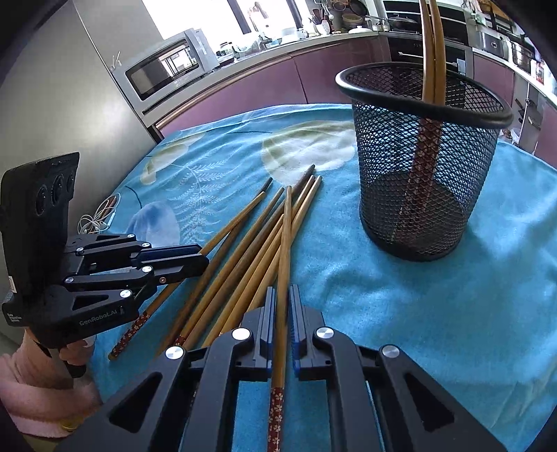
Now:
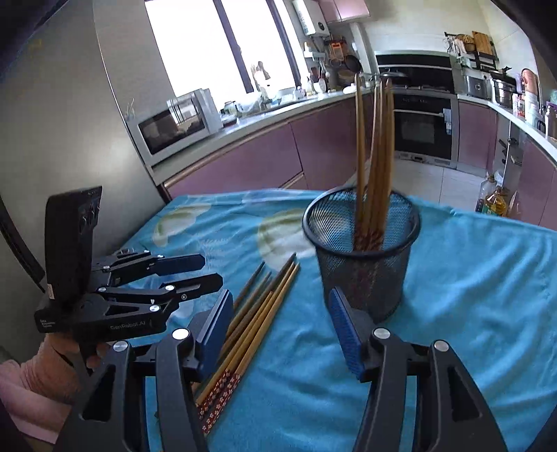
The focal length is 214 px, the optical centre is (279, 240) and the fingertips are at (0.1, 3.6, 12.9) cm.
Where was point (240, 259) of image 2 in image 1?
[240, 179]
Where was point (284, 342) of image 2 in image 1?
[307, 288]
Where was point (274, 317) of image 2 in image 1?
[290, 252]
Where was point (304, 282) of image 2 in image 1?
[330, 200]
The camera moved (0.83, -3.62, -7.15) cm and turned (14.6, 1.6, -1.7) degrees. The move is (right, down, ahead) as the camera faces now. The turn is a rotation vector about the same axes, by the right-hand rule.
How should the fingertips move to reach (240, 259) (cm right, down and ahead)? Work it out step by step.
Same point in image 1: (240, 179)
Lens distortion: too large to triangulate
Depth by eye ≈ 30.1 cm
Right of the camera = (x − centre x) × depth ÷ focal length = (240 − 279) × 30.1 ÷ 214 = -5.5 cm
Down from the camera = (y − centre y) × depth ÷ focal length = (259 − 240) × 30.1 ÷ 214 = 2.7 cm
From the fingertips = (right, down, depth) − fingertips = (-5.5, 2.7, 30.1) − (0.1, 3.6, 12.9) = (-5.6, -0.9, 17.2) cm
Would the fingertips close on that exact spot? no
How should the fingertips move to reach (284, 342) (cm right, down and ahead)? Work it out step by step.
Same point in image 1: (307, 288)
Lens distortion: small
With the camera's turn undone = (307, 288) rotated by (-14.6, -1.6, 1.7) degrees = (301, 351)
Disparity in x = 301 − 284 = 17 px
Pixels from centre = 301 − 279 = 22 px
Depth = (focal length × move right − pixels from centre × move ahead) ÷ disparity = (214 × 0.83 − 22 × (-7.15)) ÷ 17 = (177.62 − (-157.3)) ÷ 17 = 334.92 ÷ 17 = 19.7 cm
Right of the camera ≈ 0.5 cm
Down from the camera ≈ 10.2 cm
From the fingertips = (right, down, depth) − fingertips = (0.5, 10.2, 19.7) − (0.1, 3.6, 12.9) = (0.4, 6.6, 6.8) cm
Would the fingertips close on that exact spot? no
